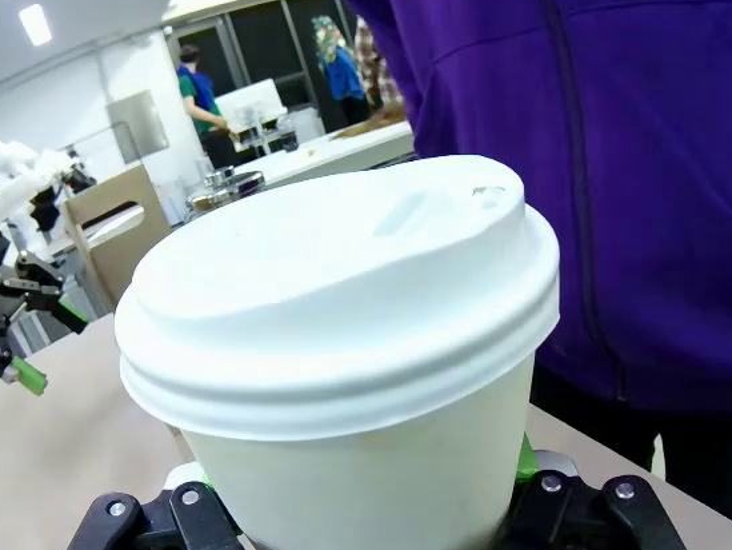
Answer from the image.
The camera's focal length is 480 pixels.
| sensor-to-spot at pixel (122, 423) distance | 438 mm |
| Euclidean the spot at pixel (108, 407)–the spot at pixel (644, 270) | 518 mm |
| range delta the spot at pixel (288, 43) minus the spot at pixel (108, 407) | 5311 mm |
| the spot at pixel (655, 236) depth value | 231 mm |
